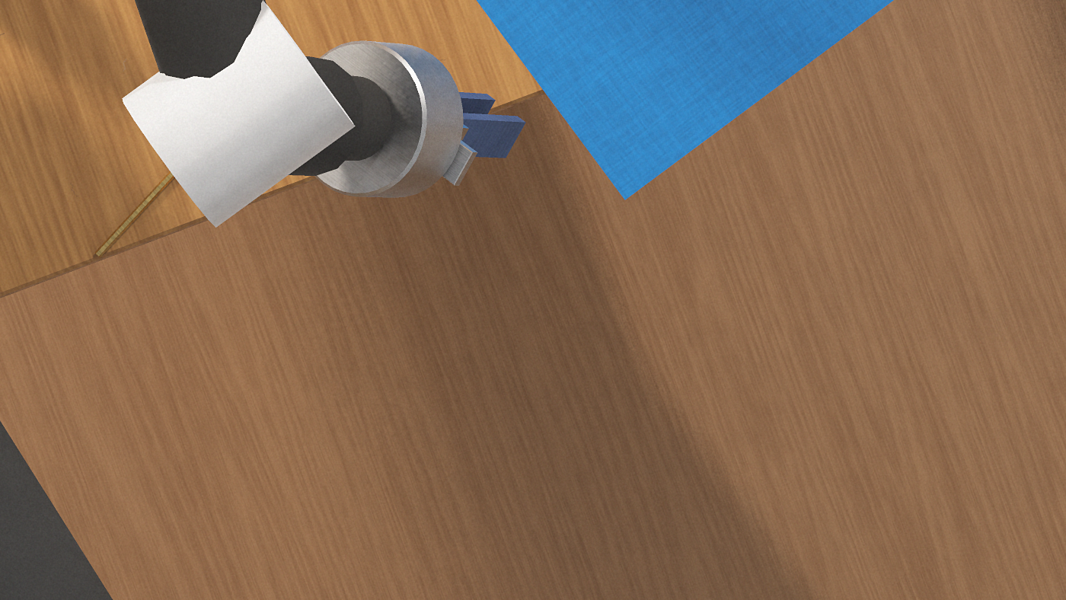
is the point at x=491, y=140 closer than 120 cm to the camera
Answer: no
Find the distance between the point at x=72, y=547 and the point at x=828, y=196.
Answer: 136 cm
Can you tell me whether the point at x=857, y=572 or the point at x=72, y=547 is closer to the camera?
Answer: the point at x=72, y=547
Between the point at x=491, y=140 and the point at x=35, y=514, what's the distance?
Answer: 49 cm
